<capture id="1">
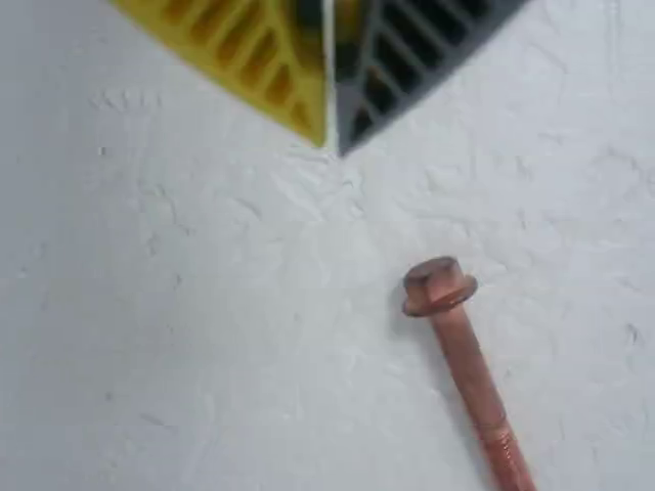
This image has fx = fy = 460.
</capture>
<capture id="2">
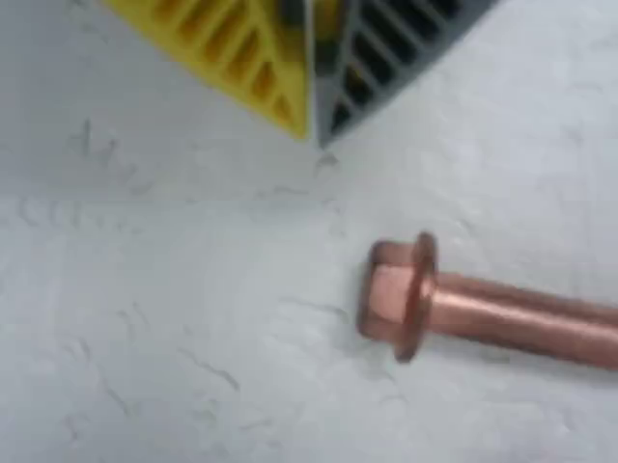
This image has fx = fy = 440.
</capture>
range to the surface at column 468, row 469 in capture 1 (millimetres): 232
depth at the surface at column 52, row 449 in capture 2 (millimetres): 143
